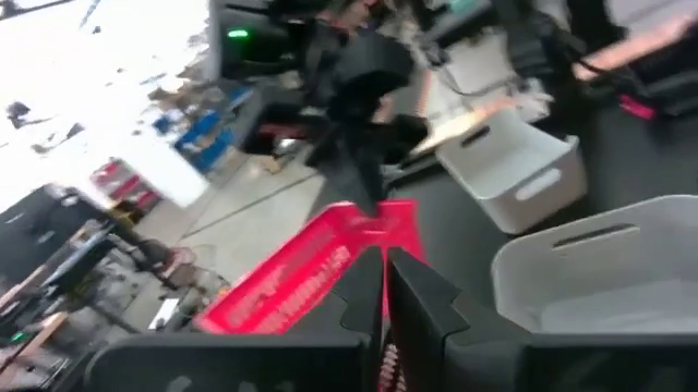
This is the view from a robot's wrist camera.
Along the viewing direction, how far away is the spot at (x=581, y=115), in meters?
0.566 meters

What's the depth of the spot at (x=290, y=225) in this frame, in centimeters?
314.0 centimeters

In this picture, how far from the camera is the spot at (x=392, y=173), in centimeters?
79.8 centimeters

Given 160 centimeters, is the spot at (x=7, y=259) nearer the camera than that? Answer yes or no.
no

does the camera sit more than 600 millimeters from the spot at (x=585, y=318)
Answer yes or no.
no

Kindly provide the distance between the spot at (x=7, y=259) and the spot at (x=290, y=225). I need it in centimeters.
196.6 centimeters

